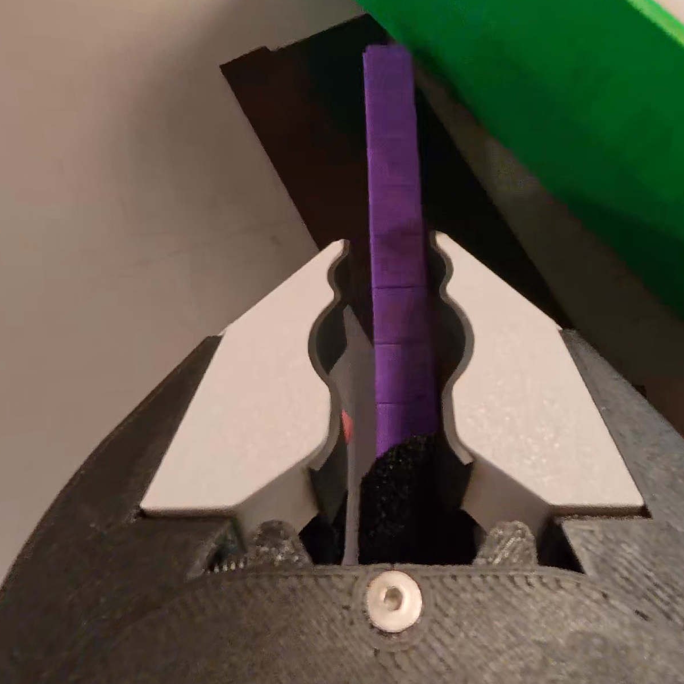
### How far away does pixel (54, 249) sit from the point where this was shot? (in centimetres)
21 cm.

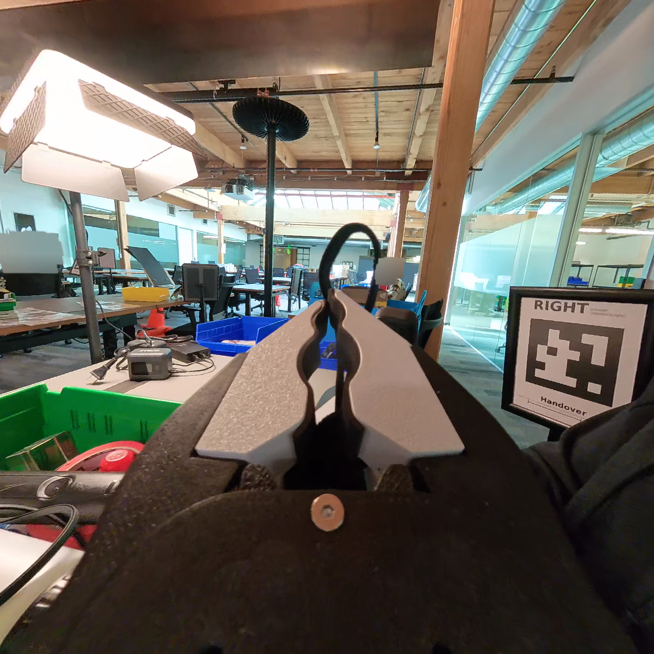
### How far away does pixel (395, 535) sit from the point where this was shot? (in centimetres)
5 cm.

